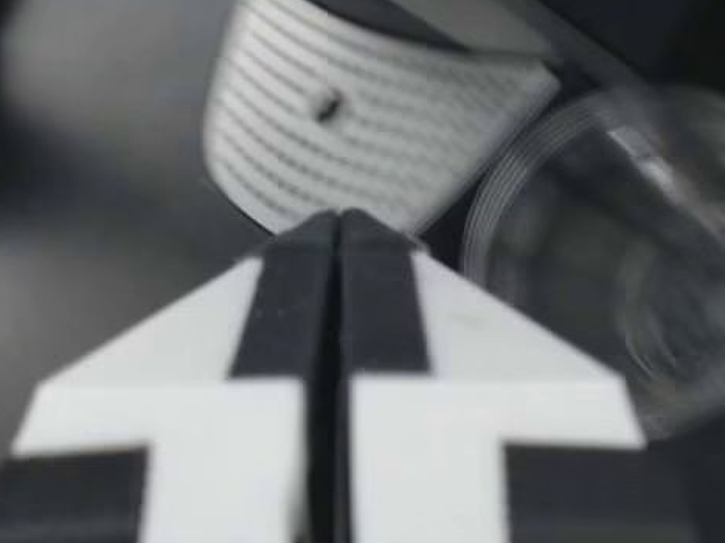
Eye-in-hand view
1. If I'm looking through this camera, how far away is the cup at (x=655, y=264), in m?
Maybe 0.316 metres.
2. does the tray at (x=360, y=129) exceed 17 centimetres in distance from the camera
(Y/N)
Y
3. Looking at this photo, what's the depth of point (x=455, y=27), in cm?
33.8 centimetres, roughly.
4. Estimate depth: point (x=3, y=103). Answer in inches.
I'd estimate 26.0 inches.
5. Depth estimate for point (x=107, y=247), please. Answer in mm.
529 millimetres, roughly.
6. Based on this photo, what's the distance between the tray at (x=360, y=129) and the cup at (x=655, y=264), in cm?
It's about 12.9 centimetres.
